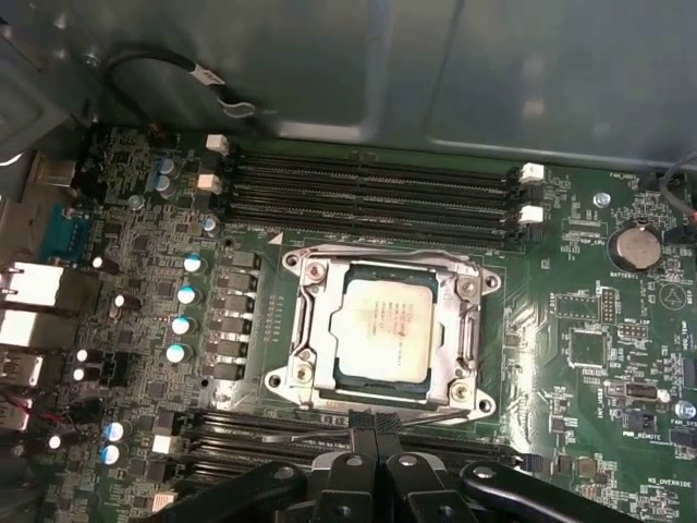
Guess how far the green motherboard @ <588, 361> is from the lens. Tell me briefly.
Estimated at 197 mm.
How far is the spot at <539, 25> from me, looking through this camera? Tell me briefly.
Estimated at 136 mm.
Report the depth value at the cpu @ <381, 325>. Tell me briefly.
195 mm from the camera.
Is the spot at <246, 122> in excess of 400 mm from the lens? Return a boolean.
false
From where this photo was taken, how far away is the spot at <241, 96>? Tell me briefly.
Depth: 198 mm.
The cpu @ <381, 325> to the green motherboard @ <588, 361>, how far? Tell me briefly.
~97 mm
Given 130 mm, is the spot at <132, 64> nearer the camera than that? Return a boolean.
false
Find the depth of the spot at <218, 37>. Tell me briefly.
162 mm, roughly.
